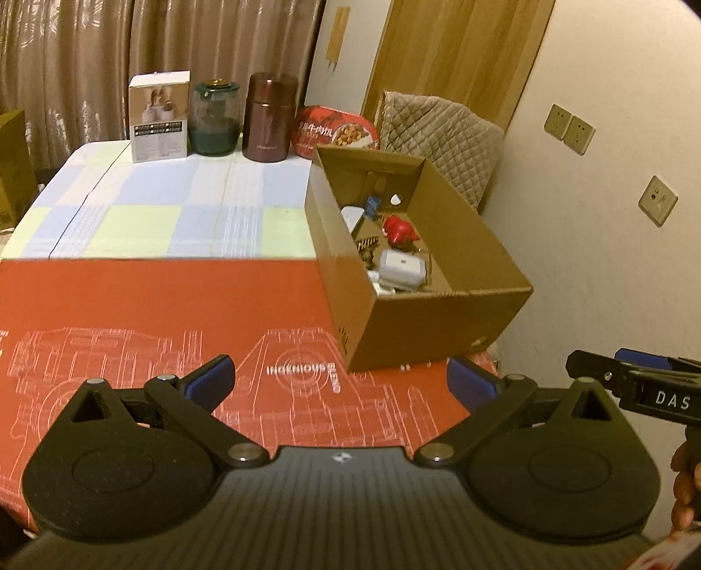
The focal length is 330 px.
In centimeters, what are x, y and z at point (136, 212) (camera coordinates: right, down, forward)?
(-36.4, -11.7, 48.8)

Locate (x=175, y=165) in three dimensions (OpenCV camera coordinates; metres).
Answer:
(-0.364, -0.248, 0.619)

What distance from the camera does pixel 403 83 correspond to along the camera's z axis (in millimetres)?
740

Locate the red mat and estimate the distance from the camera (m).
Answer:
[153,307], 0.374 m

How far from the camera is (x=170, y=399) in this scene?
0.253 feet

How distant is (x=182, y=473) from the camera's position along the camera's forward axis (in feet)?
0.16

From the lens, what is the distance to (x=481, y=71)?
0.74 metres

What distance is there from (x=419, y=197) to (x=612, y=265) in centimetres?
54.0

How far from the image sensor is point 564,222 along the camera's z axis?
75.2cm

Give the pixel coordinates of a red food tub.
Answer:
(337, 131)

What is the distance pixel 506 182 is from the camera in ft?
3.12

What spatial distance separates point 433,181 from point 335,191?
6.96 inches

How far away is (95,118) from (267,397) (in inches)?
67.62

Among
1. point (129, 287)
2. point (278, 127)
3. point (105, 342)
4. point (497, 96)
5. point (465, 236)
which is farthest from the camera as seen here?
point (497, 96)

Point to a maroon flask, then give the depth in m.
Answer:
(269,116), 0.623 m

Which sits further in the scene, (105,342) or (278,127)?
(278,127)

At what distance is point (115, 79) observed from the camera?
1.06 meters

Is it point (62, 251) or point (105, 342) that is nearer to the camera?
point (105, 342)

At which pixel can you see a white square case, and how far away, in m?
[401, 267], 0.443 m

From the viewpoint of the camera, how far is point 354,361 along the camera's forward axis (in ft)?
1.17

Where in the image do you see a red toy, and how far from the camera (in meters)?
[400,230], 0.536 meters

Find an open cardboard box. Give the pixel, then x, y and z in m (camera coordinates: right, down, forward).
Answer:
(446, 324), at (0.115, 0.050, 0.347)

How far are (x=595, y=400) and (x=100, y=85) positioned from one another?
1865mm
